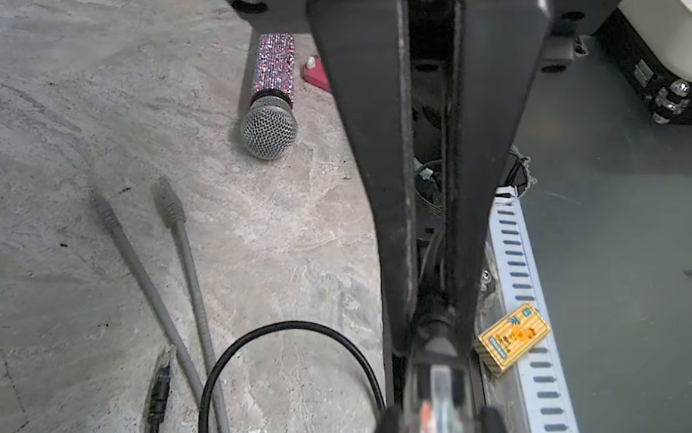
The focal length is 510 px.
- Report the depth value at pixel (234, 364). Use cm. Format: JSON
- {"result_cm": 39.7}
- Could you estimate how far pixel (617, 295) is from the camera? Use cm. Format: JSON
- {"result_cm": 45.6}
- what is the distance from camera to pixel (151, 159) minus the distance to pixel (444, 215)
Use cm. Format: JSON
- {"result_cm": 37.9}
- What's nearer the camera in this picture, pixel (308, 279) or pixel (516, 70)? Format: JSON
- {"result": "pixel (516, 70)"}
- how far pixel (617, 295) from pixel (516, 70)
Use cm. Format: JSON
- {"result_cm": 42.8}
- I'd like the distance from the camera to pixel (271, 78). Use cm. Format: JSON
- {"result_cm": 51.4}
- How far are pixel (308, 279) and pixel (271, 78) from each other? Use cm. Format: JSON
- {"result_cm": 19.6}
